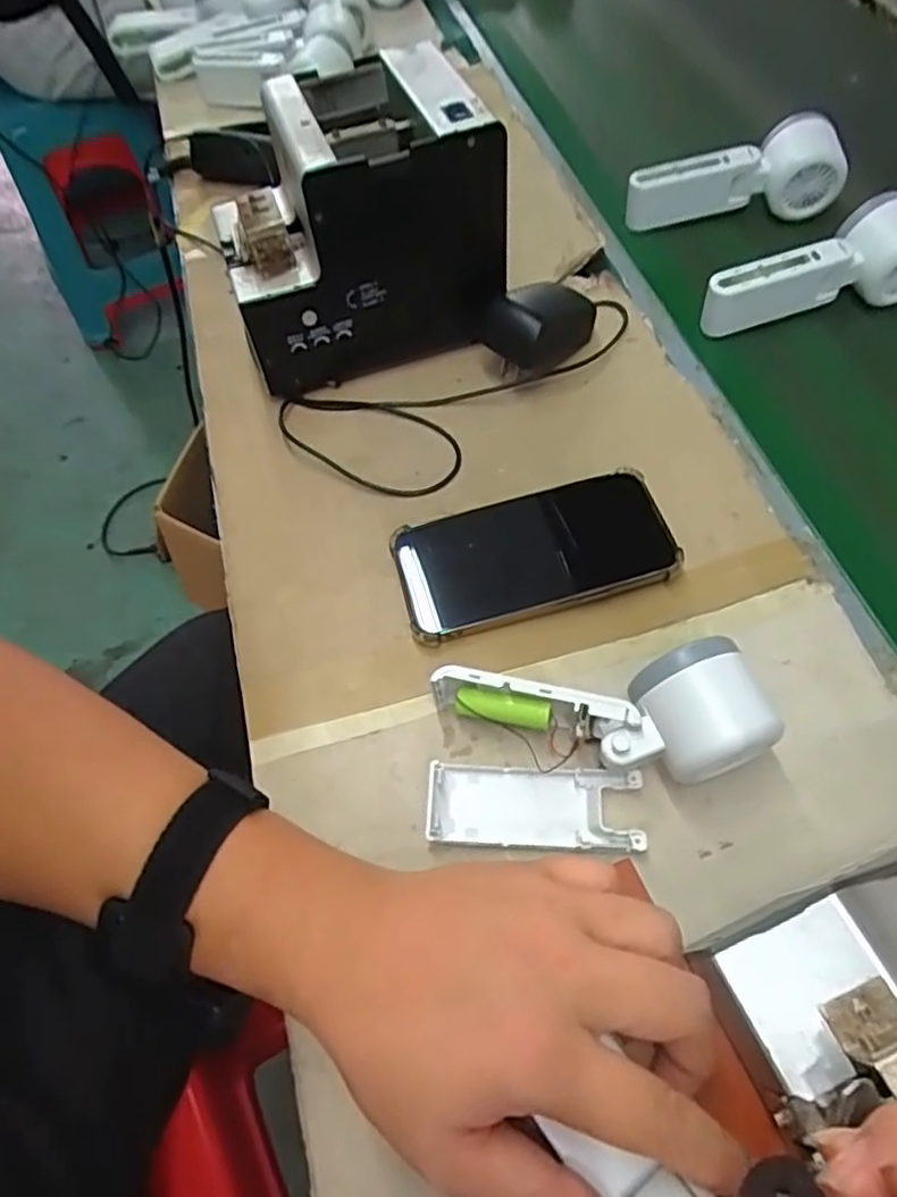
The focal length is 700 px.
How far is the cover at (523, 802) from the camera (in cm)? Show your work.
Endpoints: (426, 825), (645, 835)
Physical size ≈ 10.9 cm
Size in the image = √((645 - 426)² + (835 - 825)²) = 219 px
Depth = focal length × physical size / size in the image = 700 × 10.9 / 219 = 34.8 cm
